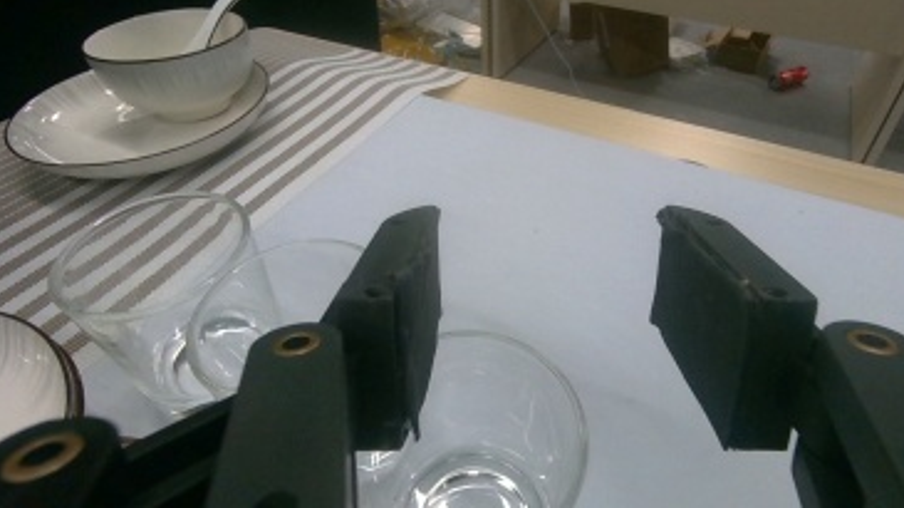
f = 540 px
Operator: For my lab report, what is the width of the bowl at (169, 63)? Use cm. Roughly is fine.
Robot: Around 10 centimetres, I'd say.
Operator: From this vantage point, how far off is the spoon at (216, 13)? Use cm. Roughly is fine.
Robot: Its depth is about 45 centimetres.
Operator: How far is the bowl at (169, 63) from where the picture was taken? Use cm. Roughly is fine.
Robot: It's roughly 38 centimetres from the lens.
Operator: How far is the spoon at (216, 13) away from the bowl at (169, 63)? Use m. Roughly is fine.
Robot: roughly 0.09 metres
